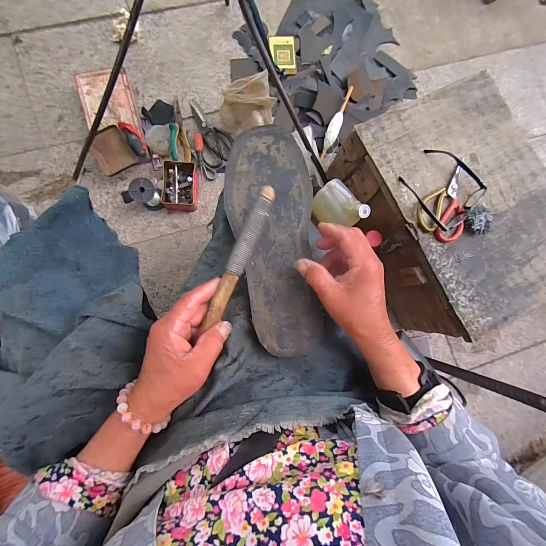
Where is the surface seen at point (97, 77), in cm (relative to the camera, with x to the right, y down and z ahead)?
(-43.9, -48.9, 68.1)

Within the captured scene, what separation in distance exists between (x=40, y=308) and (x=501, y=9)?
4.591 ft

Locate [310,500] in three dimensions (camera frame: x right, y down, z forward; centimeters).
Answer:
(2.4, 14.8, 17.7)

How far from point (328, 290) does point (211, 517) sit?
202 mm

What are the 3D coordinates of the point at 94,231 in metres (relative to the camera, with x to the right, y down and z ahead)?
(-0.276, -0.065, 0.422)

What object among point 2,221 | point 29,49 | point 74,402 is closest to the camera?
point 74,402

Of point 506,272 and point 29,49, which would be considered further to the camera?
point 29,49

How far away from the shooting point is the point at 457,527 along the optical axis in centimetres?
19.1

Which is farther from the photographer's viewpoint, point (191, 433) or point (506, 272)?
point (506, 272)

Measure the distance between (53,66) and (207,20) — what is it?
42.0 cm

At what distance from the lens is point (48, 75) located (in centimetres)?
69.9

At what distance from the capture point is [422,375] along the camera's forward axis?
0.893 feet

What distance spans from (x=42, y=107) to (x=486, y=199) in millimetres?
1075

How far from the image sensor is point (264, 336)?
1.046 feet

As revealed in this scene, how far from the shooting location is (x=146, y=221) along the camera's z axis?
716 mm

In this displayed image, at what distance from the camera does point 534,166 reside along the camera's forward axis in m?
0.567

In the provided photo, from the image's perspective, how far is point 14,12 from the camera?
674 mm

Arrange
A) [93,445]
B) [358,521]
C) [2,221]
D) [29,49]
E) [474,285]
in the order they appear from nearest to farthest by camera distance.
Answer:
[358,521] → [93,445] → [474,285] → [2,221] → [29,49]

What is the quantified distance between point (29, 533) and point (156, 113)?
808 millimetres

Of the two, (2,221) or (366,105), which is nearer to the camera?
(2,221)

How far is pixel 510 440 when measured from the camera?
730mm

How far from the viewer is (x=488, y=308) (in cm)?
53.1

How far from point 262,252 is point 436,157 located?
47.1 centimetres
